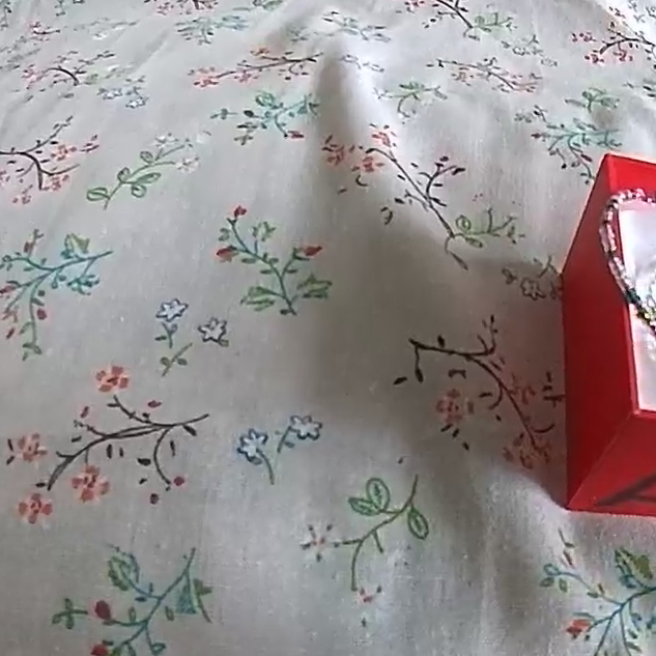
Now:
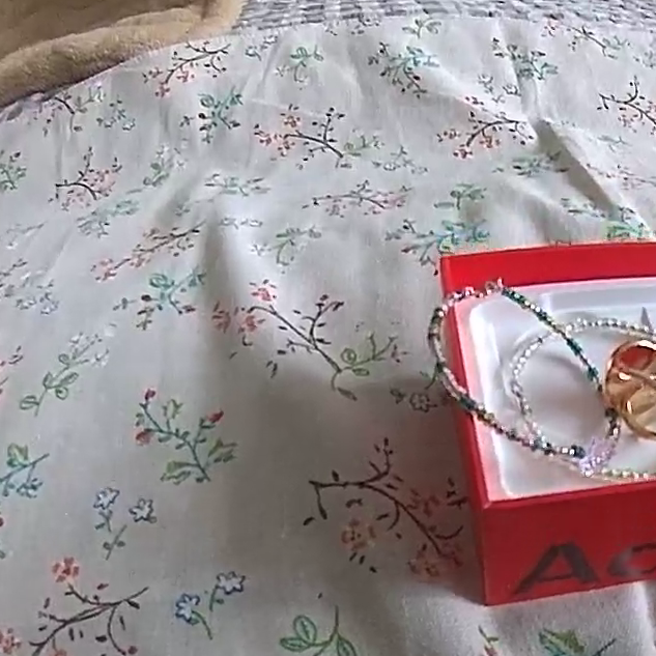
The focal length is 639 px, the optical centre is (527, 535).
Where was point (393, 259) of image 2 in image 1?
[521, 141]
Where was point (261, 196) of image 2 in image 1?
[382, 44]
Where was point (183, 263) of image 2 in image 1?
[295, 89]
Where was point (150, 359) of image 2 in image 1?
[246, 175]
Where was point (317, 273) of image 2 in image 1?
[439, 133]
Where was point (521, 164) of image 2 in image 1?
[652, 86]
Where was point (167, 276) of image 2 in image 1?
[275, 97]
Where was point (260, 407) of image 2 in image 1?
[366, 251]
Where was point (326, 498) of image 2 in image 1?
[426, 362]
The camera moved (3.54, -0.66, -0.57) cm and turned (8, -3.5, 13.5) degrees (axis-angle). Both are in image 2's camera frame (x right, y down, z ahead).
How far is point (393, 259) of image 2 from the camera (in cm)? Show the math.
Match in image 1: (521, 141)
Lens distortion: too large to triangulate
Depth ≈ 25.0 cm
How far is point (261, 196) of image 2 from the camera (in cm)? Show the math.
Match in image 1: (382, 44)
Lens distortion: too large to triangulate
Depth ≈ 29.2 cm
